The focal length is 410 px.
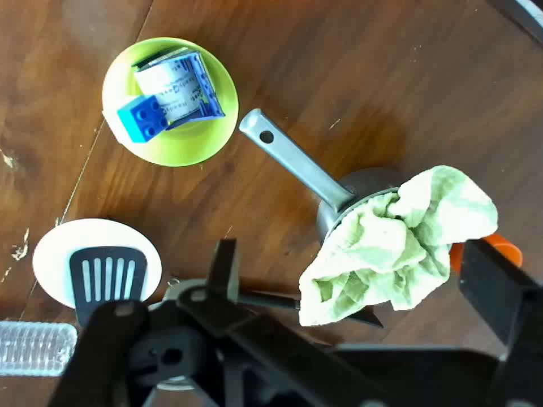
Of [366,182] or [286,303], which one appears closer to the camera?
[366,182]

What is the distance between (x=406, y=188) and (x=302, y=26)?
18.9 cm

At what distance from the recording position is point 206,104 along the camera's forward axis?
0.37 m

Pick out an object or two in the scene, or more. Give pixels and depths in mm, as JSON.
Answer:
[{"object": "bottle", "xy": [16, 348], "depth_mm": 492}, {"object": "pale-green cloth", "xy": [383, 249], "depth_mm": 408}, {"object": "blue brick", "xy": [142, 119], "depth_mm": 358}, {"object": "yellow-green bowl", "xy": [190, 148], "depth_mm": 410}]

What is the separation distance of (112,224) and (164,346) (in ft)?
1.27

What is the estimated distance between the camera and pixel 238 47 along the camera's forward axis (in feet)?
1.33

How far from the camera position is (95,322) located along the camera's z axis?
103mm

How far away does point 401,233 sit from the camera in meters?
0.41

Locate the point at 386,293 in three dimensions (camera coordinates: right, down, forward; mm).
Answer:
(128, 101, 462)

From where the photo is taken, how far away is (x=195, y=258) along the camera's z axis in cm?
52.8

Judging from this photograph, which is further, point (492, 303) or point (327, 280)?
point (327, 280)

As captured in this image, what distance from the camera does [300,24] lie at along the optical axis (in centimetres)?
40.5

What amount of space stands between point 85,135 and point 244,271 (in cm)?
25.5

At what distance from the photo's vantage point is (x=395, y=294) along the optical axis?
474mm

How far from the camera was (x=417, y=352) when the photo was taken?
9.5 cm

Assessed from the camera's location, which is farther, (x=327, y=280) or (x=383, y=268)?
(x=327, y=280)

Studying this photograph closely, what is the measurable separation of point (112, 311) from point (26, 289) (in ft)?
1.60

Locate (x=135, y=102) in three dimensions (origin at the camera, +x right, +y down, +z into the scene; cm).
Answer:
(-11.7, -8.7, 35.8)
